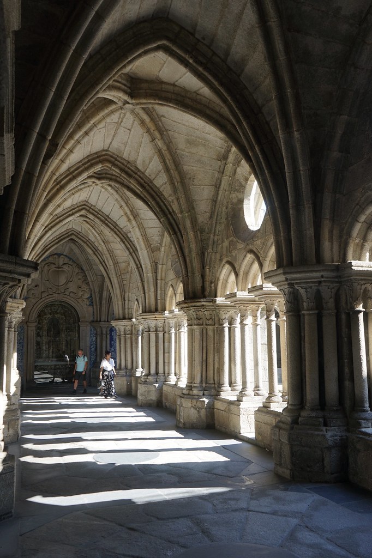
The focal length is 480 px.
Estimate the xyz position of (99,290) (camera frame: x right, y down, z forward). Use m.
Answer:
(-3.06, 0.39, 17.02)

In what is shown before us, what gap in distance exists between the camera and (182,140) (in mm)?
7645

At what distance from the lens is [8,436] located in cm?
668

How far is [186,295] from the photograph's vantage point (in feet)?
27.4

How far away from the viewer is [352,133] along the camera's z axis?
193 inches

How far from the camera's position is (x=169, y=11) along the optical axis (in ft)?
17.2

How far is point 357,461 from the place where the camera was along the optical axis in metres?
4.45

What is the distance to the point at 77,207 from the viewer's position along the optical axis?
11.2m

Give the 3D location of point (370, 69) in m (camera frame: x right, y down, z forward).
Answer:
(1.80, -2.04, 4.71)

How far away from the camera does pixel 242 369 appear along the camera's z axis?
290 inches

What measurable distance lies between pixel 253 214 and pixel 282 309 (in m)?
1.75

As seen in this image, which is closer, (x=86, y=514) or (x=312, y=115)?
(x=86, y=514)

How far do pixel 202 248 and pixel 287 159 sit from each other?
11.3 ft

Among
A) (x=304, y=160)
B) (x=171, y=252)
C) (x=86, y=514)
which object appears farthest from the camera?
(x=171, y=252)

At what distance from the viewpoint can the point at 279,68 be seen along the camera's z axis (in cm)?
477

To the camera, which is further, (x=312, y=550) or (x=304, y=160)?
(x=304, y=160)

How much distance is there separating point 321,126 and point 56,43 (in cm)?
268

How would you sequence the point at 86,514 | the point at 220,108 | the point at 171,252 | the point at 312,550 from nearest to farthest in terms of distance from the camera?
the point at 312,550 → the point at 86,514 → the point at 220,108 → the point at 171,252

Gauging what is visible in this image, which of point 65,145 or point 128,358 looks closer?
point 65,145

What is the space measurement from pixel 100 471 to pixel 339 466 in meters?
2.39

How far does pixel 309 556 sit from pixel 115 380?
36.1 ft

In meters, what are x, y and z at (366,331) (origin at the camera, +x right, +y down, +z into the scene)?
(1.82, 0.53, 4.86)

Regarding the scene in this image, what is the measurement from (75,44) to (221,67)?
74.4 inches
